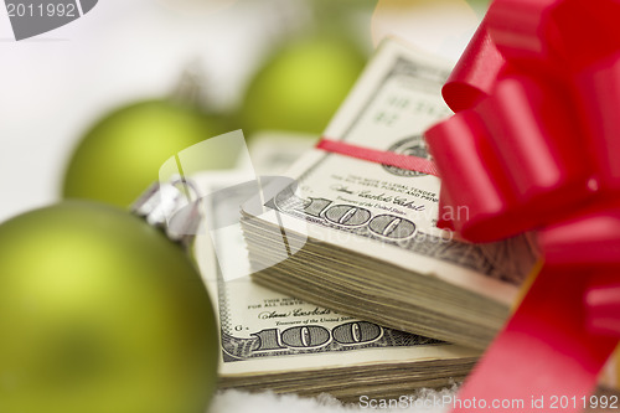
Can you tell whether the ornament metal cap located at [171, 208] is broader than 0.03 m?
no
